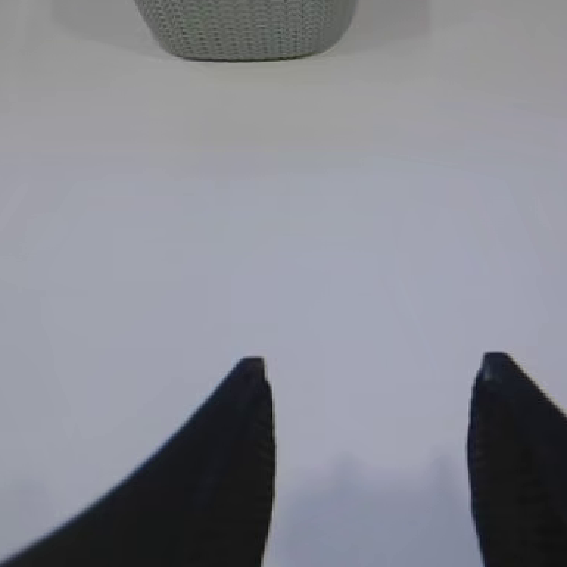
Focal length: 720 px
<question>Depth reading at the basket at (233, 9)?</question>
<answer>18 inches</answer>
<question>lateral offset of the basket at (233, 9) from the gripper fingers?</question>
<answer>3 inches to the left</answer>
